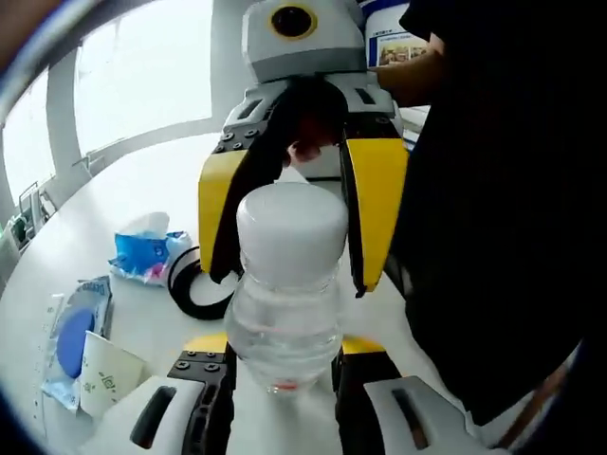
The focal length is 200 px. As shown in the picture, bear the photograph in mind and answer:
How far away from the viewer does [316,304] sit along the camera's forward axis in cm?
7.3

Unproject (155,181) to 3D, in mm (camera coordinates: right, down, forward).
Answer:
(-483, -212, 574)

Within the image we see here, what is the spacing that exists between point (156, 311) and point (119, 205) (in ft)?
1.57

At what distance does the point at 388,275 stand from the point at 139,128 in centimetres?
248.9

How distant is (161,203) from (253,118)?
47.1 centimetres

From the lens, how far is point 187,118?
157.1cm

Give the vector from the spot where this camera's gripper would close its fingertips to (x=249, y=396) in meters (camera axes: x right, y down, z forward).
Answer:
(-0.037, 0.095, 0.022)

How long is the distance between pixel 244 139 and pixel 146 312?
254 millimetres

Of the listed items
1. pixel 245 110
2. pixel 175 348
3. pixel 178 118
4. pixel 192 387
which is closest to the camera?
pixel 192 387

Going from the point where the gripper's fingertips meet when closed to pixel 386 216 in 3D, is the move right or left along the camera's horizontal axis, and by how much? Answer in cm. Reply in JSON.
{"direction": "right", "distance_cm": 3.2}

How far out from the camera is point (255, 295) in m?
0.07

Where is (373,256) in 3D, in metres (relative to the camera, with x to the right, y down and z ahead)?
(0.024, 0.004, 0.058)

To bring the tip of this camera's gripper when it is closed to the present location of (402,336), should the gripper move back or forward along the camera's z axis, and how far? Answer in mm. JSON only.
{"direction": "forward", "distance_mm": 67}

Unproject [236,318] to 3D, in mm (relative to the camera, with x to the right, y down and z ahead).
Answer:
(-25, 34, 83)

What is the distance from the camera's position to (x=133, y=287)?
9.18 inches

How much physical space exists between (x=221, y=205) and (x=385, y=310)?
230 mm

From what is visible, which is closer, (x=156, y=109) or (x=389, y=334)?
(x=389, y=334)

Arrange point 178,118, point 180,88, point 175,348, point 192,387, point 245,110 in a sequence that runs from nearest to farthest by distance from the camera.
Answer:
point 192,387, point 245,110, point 175,348, point 180,88, point 178,118

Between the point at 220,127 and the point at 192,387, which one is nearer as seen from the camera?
the point at 192,387

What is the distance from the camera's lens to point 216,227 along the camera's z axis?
0.07m

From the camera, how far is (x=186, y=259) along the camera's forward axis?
264 mm

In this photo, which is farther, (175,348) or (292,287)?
(175,348)

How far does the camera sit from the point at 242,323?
81mm

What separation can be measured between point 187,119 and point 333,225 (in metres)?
2.23

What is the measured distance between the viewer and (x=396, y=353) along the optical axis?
17.7 cm

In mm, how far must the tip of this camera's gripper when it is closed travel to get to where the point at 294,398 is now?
97

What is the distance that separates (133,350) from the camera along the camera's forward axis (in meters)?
0.16
